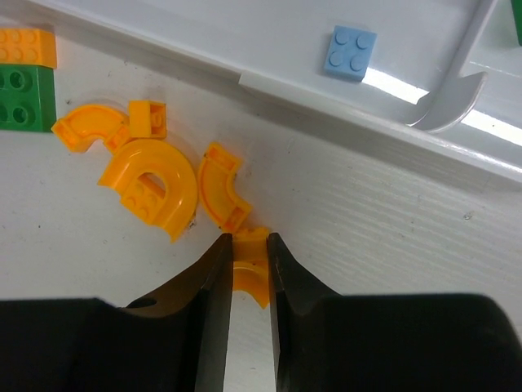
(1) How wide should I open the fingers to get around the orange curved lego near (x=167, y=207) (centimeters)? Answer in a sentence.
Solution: For the orange curved lego near (x=167, y=207), the width is 4.6cm.
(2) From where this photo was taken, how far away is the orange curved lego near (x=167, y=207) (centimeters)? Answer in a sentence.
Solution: In camera coordinates, the orange curved lego near (x=167, y=207) has a depth of 15.4cm.
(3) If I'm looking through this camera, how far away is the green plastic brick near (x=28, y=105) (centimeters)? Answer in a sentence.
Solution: Along the camera's viewing axis, the green plastic brick near (x=28, y=105) is 15.4cm out.
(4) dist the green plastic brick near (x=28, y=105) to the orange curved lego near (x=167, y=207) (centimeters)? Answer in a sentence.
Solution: Measured point to point, the green plastic brick near (x=28, y=105) and the orange curved lego near (x=167, y=207) are 8.4cm apart.
